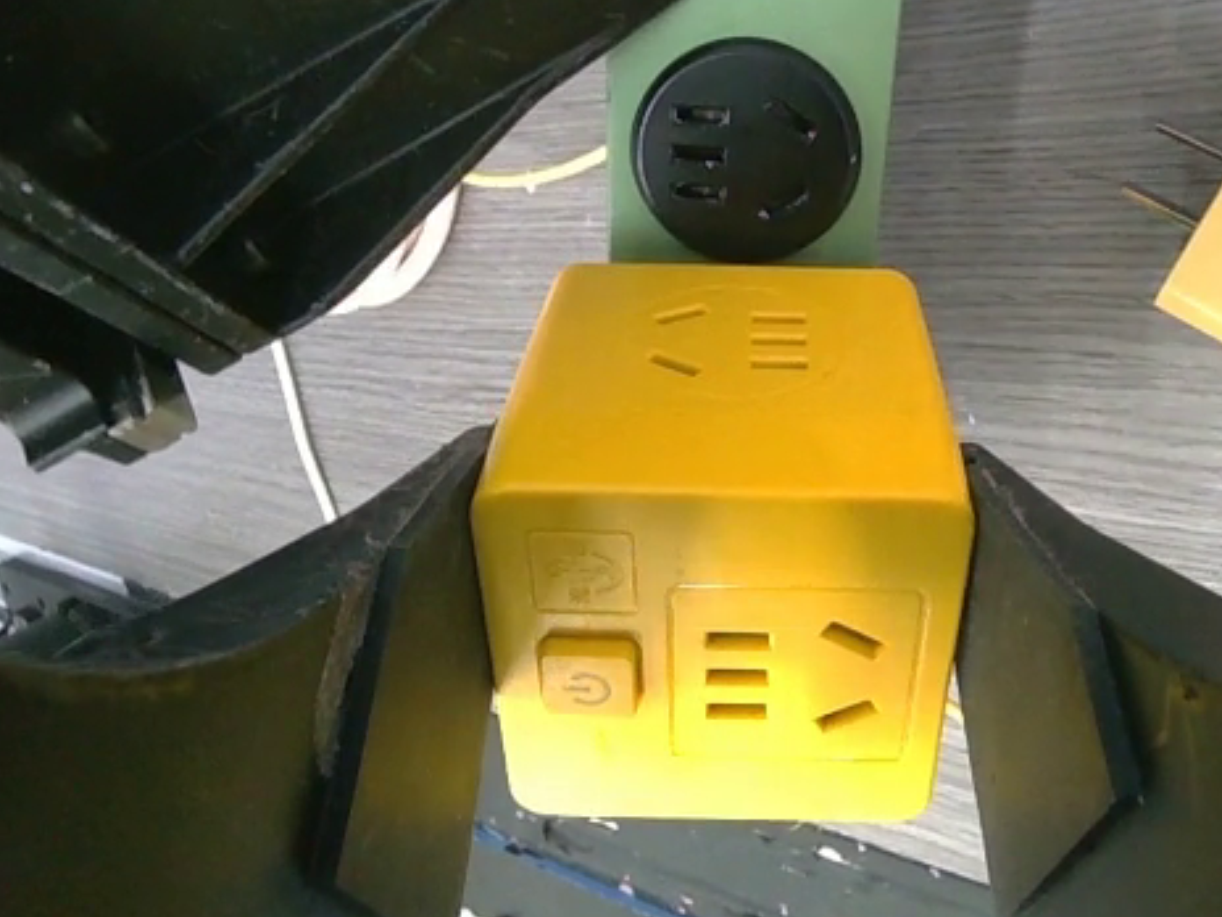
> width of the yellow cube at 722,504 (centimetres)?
Roughly 5.6 centimetres.
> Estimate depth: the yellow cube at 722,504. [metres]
Roughly 0.116 metres.
